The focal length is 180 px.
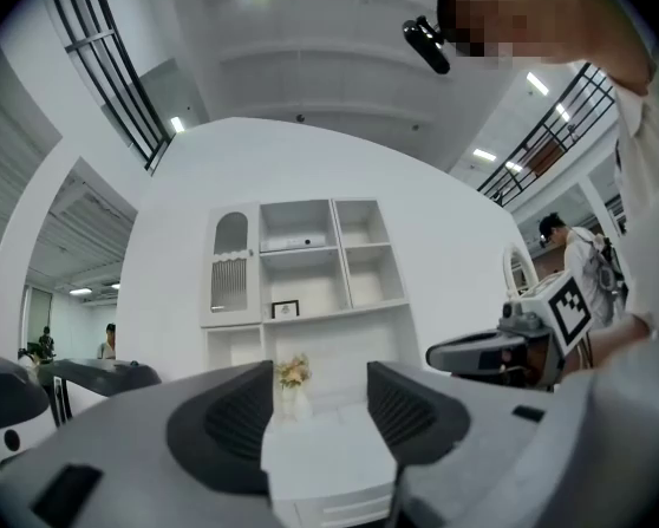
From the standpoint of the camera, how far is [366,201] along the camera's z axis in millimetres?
1032

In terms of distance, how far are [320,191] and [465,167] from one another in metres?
5.36

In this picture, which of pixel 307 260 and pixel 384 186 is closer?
pixel 307 260

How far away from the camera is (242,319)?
0.70m

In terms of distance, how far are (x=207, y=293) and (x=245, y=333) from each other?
325mm

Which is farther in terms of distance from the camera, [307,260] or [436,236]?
[436,236]

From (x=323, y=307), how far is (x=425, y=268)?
29.97 inches

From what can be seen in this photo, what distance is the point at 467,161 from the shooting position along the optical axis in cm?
393.3

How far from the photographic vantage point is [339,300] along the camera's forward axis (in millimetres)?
948

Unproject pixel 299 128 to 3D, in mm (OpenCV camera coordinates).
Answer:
(-324, -1508, 1710)

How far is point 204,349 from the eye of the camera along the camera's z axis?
2.100ft

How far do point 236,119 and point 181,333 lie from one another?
7.944ft

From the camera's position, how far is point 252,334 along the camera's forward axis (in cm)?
90.2

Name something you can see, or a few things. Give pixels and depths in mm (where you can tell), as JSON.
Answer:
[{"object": "shelving", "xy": [333, 264]}, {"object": "cabinet door", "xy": [230, 267], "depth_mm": 783}]

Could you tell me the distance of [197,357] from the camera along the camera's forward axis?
79.9 cm

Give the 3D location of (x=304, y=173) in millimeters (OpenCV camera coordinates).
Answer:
(-208, -759, 1397)

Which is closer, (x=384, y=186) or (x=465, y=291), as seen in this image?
(x=465, y=291)

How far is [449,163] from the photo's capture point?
4121 mm
